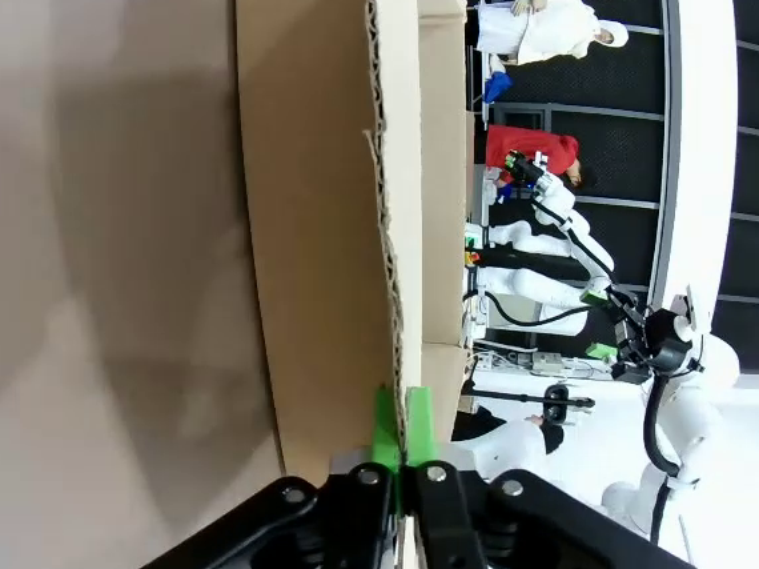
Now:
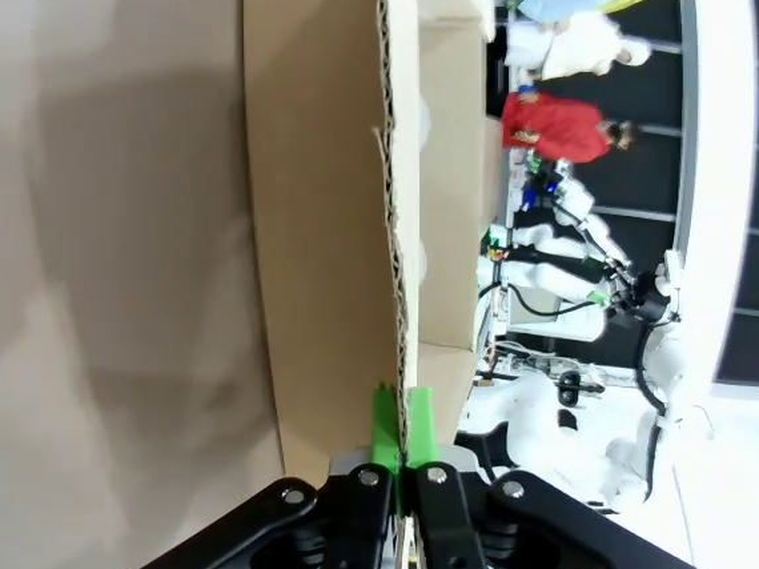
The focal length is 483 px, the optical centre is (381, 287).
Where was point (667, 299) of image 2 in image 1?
[688, 344]
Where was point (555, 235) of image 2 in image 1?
[535, 232]
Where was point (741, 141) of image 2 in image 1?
[724, 126]
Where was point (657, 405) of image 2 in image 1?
[668, 466]
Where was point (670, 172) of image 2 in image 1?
[652, 158]
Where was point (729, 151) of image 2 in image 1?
[713, 135]
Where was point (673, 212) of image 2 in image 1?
[656, 200]
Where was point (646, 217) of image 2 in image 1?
[628, 205]
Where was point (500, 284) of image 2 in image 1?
[476, 293]
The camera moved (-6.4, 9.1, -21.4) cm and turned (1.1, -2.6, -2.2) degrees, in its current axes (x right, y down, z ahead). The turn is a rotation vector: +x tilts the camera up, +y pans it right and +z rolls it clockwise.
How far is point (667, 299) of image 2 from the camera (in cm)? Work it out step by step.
Same point in image 1: (688, 344)
Lens distortion: too large to triangulate
Depth ~ 79.1 cm
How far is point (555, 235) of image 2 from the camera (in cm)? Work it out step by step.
Same point in image 1: (535, 232)
Lens distortion: too large to triangulate
Depth ~ 283.6 cm
